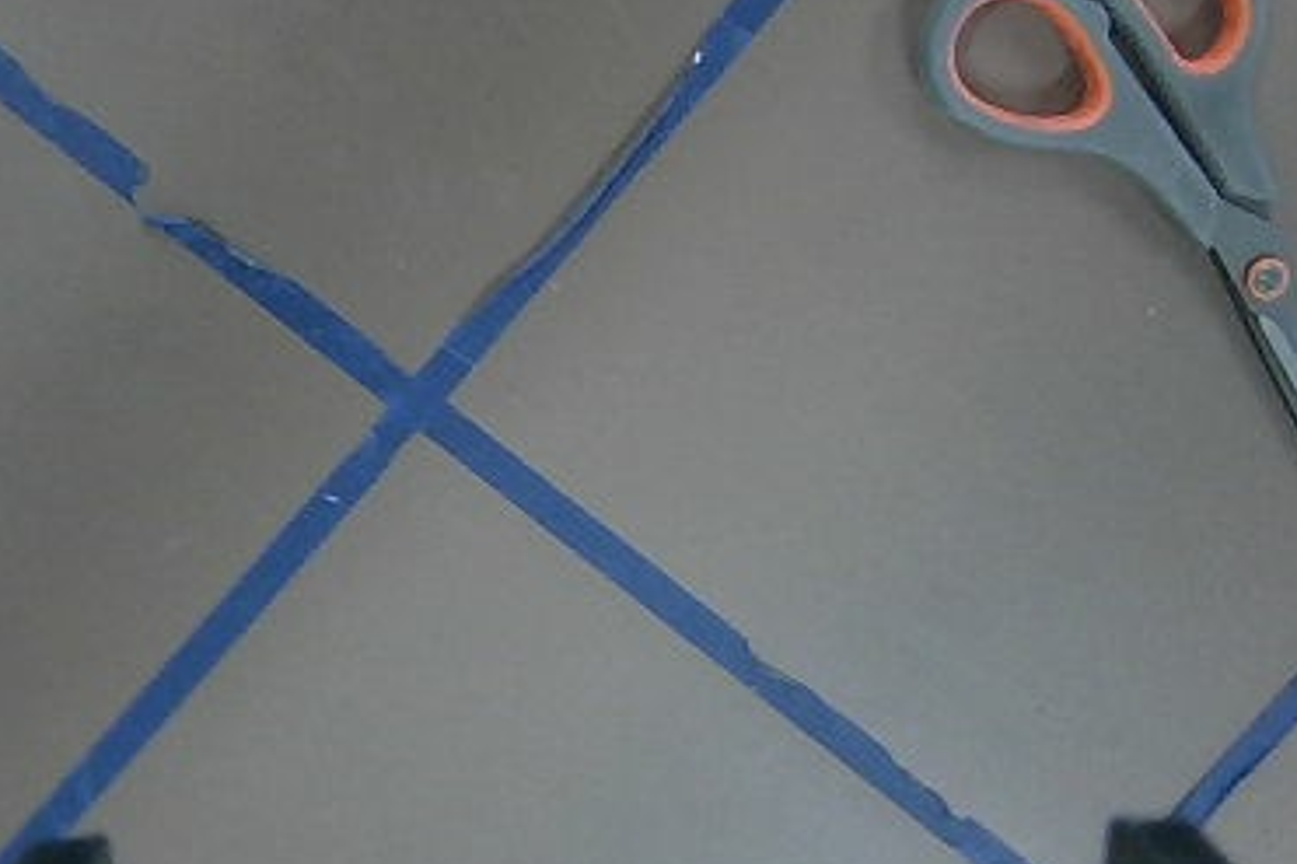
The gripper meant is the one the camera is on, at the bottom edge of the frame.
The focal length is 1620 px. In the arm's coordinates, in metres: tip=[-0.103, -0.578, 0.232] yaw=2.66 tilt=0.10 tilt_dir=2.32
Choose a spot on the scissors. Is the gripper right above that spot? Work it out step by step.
Scissors: pixel (1165, 113)
Spot straight below the gripper: (440, 381)
Error right in the picture ~ 0.176 m
Error up in the picture ~ 0.060 m
Picture right, in the arm's axes = (cos(yaw), sin(yaw)) = (cos(2.66), sin(2.66)) = (-0.886, 0.463)
Picture up, in the arm's axes = (-sin(yaw), cos(yaw)) = (-0.463, -0.886)
Move = error right * picture right + error up * picture up = 0.176 * (-0.886, 0.463) + 0.060 * (-0.463, -0.886) = (-0.184, 0.028) m
Target = tip + move = (-0.103, -0.578) + (-0.184, 0.028) = (-0.287, -0.550) m
Distance to move = sqrt((-0.184)**2 + 0.028**2) = 0.186 m
Lined up (within 0.02 m)? 0.186 >= 0.02, so no
